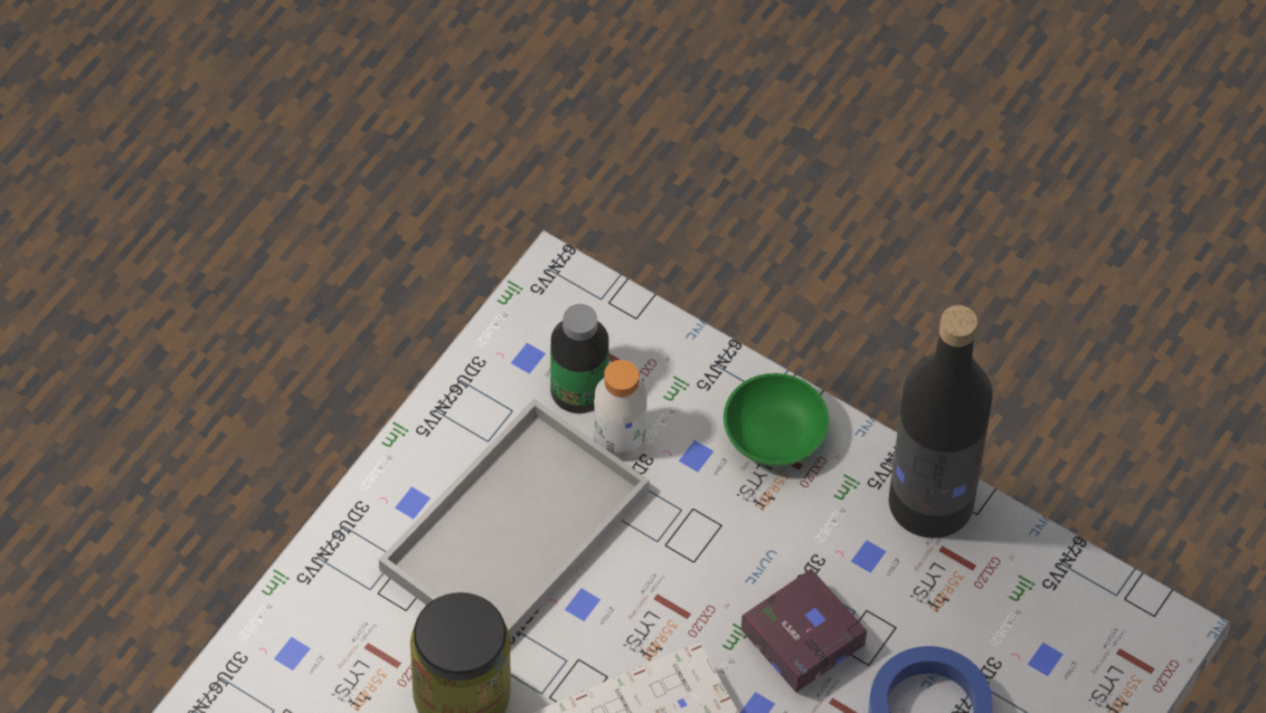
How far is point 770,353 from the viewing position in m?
4.922

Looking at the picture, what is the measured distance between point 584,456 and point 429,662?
312mm

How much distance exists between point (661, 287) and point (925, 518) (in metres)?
1.146

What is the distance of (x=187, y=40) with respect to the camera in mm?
5129

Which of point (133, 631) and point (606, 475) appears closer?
point (606, 475)

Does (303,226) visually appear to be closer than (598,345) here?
No

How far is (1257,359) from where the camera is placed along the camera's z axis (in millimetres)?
4929

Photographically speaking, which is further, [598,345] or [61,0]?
[61,0]

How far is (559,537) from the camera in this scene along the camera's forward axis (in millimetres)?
3881

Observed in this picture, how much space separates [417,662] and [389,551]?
167 mm

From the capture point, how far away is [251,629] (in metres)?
3.831

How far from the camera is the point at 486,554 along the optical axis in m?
3.871

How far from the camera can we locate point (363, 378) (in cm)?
489.5

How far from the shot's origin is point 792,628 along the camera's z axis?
381.0cm

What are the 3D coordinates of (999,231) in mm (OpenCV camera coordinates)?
(415, -142, 5012)

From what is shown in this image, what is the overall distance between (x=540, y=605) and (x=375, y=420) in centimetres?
105.2

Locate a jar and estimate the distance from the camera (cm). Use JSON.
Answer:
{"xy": [460, 656], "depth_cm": 369.5}

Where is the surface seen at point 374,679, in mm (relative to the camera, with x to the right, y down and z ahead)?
(-222, 277, 3808)
